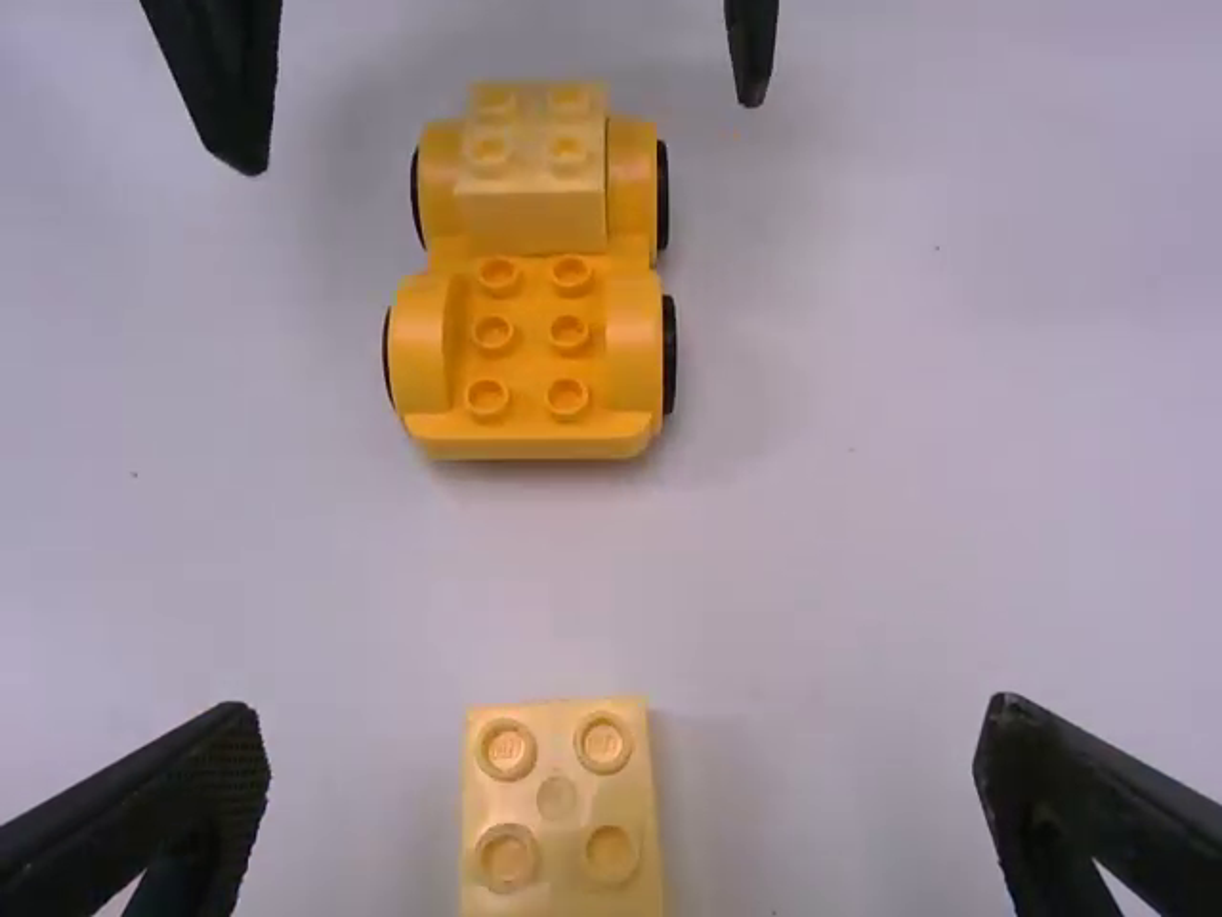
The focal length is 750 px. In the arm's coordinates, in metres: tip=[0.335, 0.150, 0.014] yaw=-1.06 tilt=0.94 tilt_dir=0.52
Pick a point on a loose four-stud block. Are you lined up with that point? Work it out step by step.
Loose four-stud block: at (560, 814)
Where the gripper would land if lowered straight down: (621, 769)
Gap right in the picture ~ -0.011 m
Gap up in the picture ~ -0.007 m
Picture right, in the arm's axes = (cos(yaw), sin(yaw)) = (cos(-1.06), sin(-1.06)) = (0.489, -0.872)
Picture up, in the arm's axes = (-sin(yaw), cos(yaw)) = (0.872, 0.489)
Move = gap right * picture right + gap up * picture up = -0.011 * (0.489, -0.872) + (-0.007) * (0.872, 0.489) = (-0.011, 0.006) m
New position = tip + move = (0.335, 0.150) + (-0.011, 0.006) = (0.324, 0.156) m
Length of the move = sqrt((-0.011)**2 + 0.006**2) = 0.013 m
Lined up (within 0.02 m)? 0.013 < 0.02, so yes
